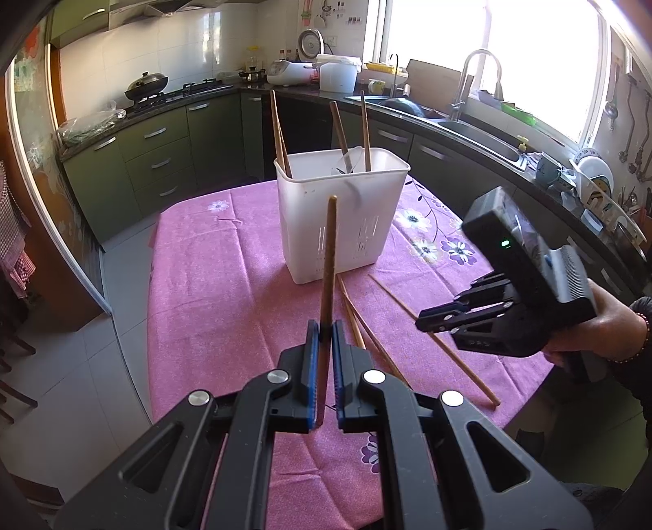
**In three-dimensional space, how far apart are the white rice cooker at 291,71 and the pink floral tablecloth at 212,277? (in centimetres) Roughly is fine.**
~139 centimeters

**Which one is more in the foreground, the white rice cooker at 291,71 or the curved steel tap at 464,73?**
the curved steel tap

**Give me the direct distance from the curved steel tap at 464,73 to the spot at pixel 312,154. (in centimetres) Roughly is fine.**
~111 centimeters

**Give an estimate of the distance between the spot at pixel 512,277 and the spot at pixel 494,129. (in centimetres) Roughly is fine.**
~129 centimeters

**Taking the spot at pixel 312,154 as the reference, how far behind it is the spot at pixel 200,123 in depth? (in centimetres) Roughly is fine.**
~105 centimeters

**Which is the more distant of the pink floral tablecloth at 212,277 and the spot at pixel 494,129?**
the spot at pixel 494,129

